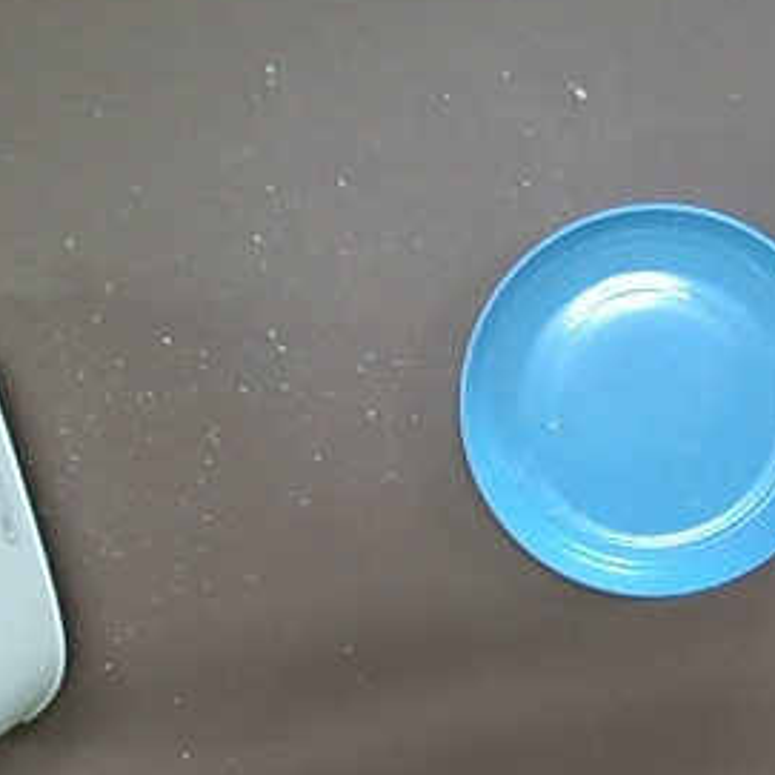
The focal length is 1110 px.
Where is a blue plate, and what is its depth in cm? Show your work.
Pixel: (659, 378)
Endpoints: (654, 204), (654, 596)
Span in the image = 596 - 204 = 392 px
Real span ≈ 19.7 cm
Distance from the camera = focal length × real span / span in the image = 1110 × 19.7 / 392 = 55.8 cm
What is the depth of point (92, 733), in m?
0.605
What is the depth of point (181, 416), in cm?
57.7
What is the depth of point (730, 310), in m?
0.567
